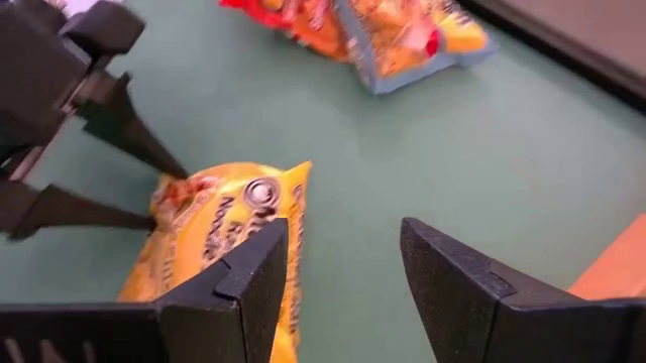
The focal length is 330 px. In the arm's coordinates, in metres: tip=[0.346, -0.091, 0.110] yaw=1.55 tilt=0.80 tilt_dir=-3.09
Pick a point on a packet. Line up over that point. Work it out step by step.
Packet: pixel (414, 36)
Spot straight below the gripper: (351, 287)
Offset right in the image ≈ 0.051 m
Offset up in the image ≈ 0.170 m
Image right, in the arm's axes = (cos(yaw), sin(yaw)) = (cos(1.55), sin(1.55)) = (0.021, 1.000)
Image up, in the arm's axes = (-sin(yaw), cos(yaw)) = (-1.000, 0.021)
Move = offset right × image right + offset up × image up = 0.051 × (0.021, 1.000) + 0.170 × (-1.000, 0.021) = (-0.169, 0.055) m
Target = tip + move = (0.346, -0.091) + (-0.169, 0.055) = (0.177, -0.036) m
Distance to move = √((-0.169)² + 0.055²) = 0.178 m
Lined up to begin with (within 0.02 m)? 0.178 ≥ 0.02, so no
